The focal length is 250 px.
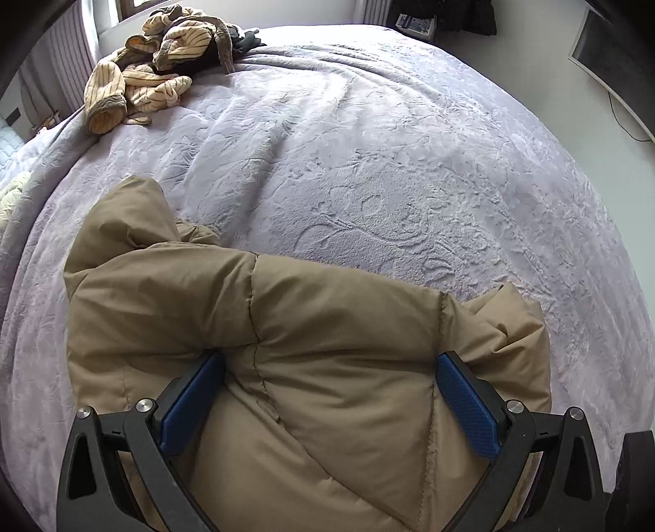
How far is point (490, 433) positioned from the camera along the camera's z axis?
0.06m

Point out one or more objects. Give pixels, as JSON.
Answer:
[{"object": "bed", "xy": [368, 163]}]

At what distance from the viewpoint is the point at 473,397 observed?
0.08 metres

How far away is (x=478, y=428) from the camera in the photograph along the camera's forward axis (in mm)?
70
